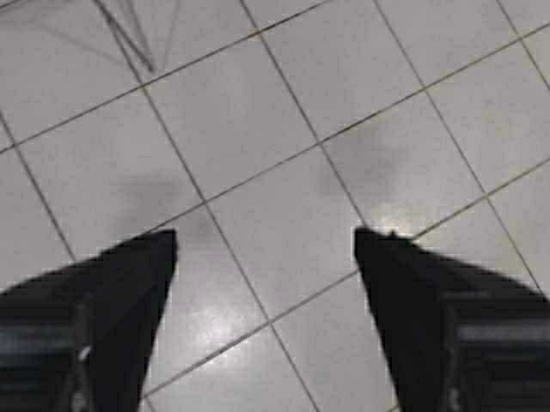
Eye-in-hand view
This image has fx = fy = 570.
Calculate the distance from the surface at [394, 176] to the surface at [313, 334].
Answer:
37 cm
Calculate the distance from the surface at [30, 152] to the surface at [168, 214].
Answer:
30 cm
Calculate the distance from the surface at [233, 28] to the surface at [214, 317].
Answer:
59 cm
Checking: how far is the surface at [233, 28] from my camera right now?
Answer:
117 cm
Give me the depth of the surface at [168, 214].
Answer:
112 cm
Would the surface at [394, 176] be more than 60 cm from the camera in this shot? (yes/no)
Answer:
yes
